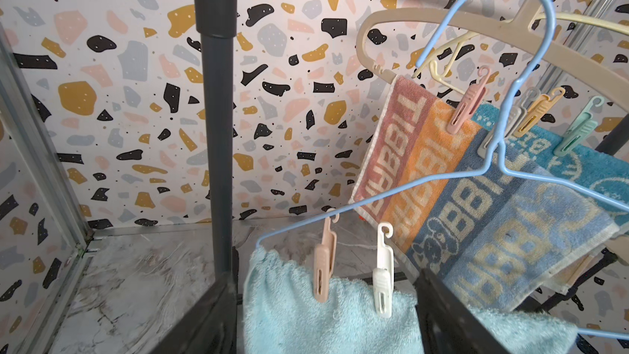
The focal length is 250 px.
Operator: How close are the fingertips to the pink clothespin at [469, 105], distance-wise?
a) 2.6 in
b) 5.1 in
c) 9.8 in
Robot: c)
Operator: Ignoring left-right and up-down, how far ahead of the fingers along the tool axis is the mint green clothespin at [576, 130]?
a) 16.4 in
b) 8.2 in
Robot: b)
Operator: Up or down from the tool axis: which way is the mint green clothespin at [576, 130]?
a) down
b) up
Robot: a)
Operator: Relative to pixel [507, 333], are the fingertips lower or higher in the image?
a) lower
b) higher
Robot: b)
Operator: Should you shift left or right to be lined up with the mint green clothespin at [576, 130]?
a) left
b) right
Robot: b)
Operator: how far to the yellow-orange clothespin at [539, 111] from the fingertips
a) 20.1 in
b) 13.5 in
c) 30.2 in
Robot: b)
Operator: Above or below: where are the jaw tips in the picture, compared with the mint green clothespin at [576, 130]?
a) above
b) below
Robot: b)
